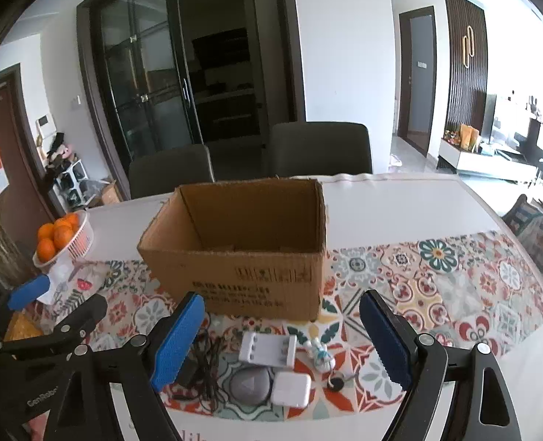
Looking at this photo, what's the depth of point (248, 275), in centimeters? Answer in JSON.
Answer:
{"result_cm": 25.3}
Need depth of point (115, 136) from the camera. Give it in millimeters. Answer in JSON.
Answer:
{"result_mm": 1434}
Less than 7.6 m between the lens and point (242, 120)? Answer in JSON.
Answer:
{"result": true}
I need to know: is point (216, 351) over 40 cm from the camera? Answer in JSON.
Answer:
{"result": false}
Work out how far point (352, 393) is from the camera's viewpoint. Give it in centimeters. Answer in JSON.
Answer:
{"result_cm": 21.2}
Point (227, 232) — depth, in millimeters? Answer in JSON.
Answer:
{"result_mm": 422}
